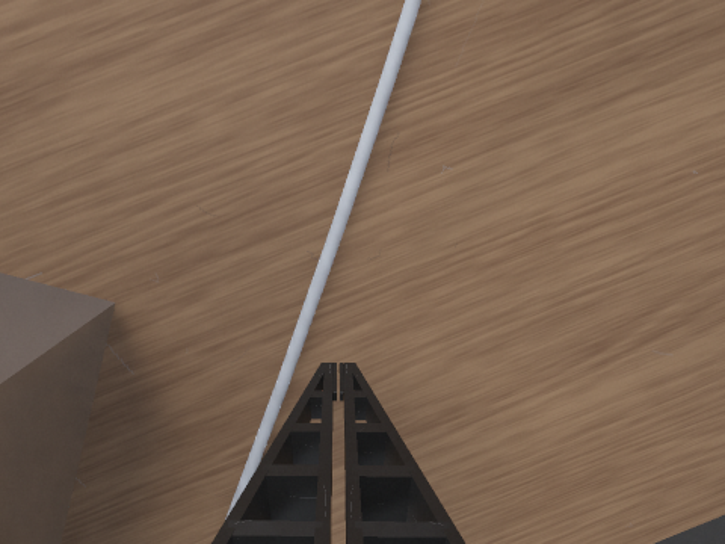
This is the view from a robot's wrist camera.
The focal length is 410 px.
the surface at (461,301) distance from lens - 16.7 centimetres
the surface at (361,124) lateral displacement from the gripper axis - 0.8 centimetres right
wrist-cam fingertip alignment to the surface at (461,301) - 5.1 centimetres right and 1.0 centimetres up
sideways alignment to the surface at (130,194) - 7.5 centimetres left
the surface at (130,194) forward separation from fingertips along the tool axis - 2.6 centimetres
